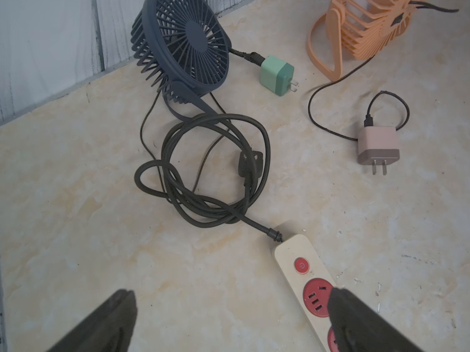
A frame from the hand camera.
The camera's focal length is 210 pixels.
For the TCP to aim directly at the green plug seen at (x=277, y=80), the required in-plane correction is 0.08 m right and 0.07 m up.
The horizontal and vertical correction to target the dark blue fan seen at (x=180, y=39) is 0.06 m left and 0.11 m up.
The distance between the lens and the orange desk fan seen at (x=372, y=8) is 0.25 m.
The alignment correction needed for the orange desk fan seen at (x=372, y=8) in the end effector's frame is 0.17 m right and 0.14 m up.
The fingertips would come level with the red button seen at (x=302, y=266) after a forward move of 0.10 m.
In the photo, the red button seen at (x=302, y=266) is found to the right of the gripper.
Depth-wise, along the approach, the dark blue fan seen at (x=180, y=39) lies in front of the fingers by 0.24 m.
